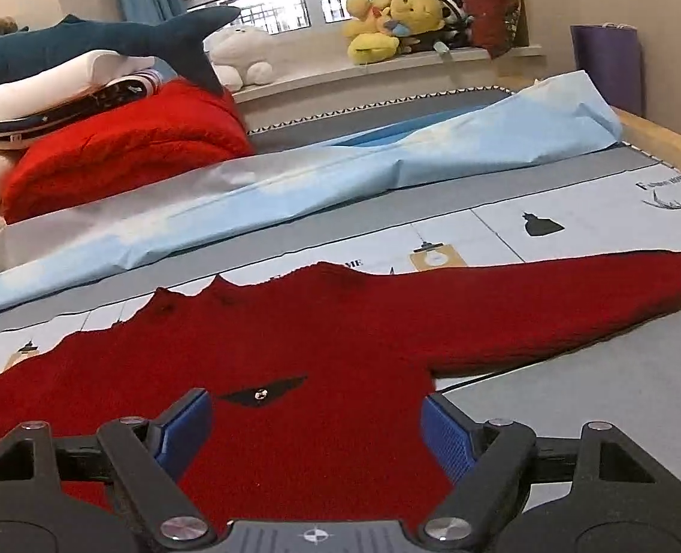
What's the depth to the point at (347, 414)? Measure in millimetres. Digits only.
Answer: 368
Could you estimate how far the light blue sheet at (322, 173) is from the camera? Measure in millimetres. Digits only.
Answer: 835
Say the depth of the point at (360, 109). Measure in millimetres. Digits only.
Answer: 1315
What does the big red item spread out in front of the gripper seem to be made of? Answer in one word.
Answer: Wool
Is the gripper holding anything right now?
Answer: No, its jaws are open and nothing is gripped between them.
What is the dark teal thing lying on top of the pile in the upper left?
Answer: It looks like a plush toy shaped like a shark or whale.
